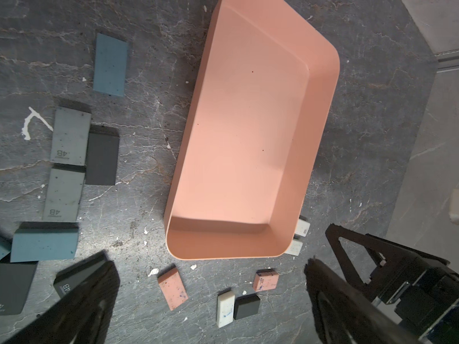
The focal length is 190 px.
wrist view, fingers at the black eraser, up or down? down
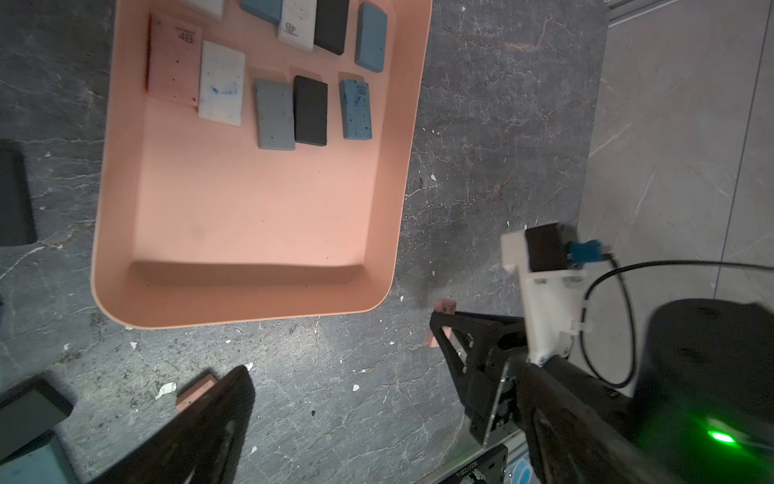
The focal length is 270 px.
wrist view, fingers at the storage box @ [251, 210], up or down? up
